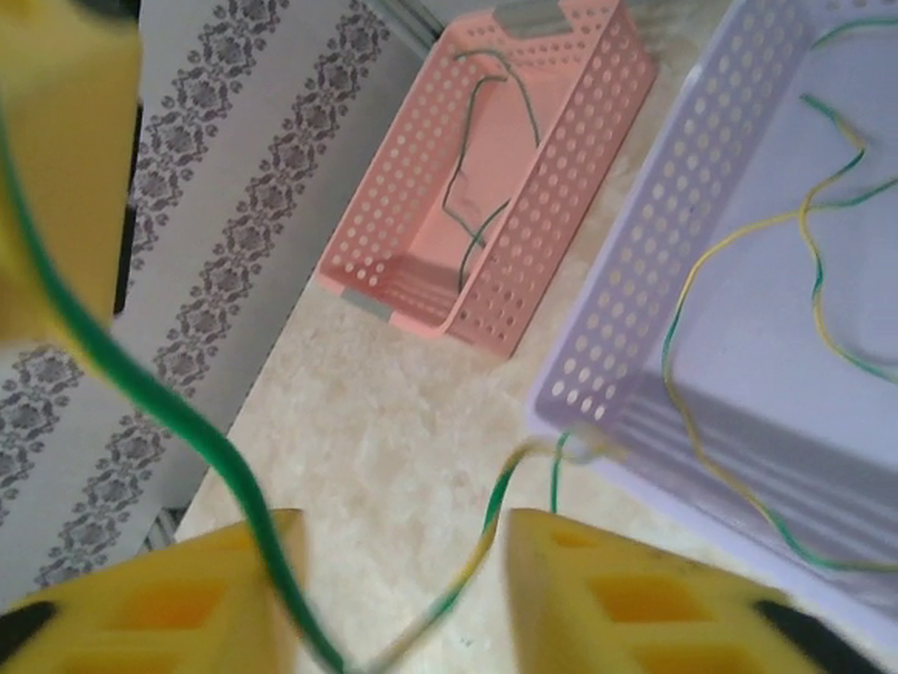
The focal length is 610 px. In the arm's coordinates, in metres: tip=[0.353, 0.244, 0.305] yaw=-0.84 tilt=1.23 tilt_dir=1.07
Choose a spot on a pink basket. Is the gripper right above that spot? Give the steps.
Pink basket: at (558, 211)
Going straight down, the gripper lands: below the picture
Error right in the picture ≈ -0.073 m
Error up in the picture ≈ 0.308 m
Picture right, in the arm's axes = (cos(yaw), sin(yaw)) = (cos(-0.84), sin(-0.84)) = (0.667, -0.745)
Picture up, in the arm's axes = (-sin(yaw), cos(yaw)) = (0.745, 0.667)
Move = error right * picture right + error up * picture up = -0.073 * (0.667, -0.745) + 0.308 * (0.745, 0.667) = (0.181, 0.260) m
New position = tip + move = (0.353, 0.244) + (0.181, 0.260) = (0.534, 0.504) m
Length of the move = sqrt(0.181^2 + 0.260^2) = 0.317 m
Lined up (within 0.02 m)? 0.317 >= 0.02, so no
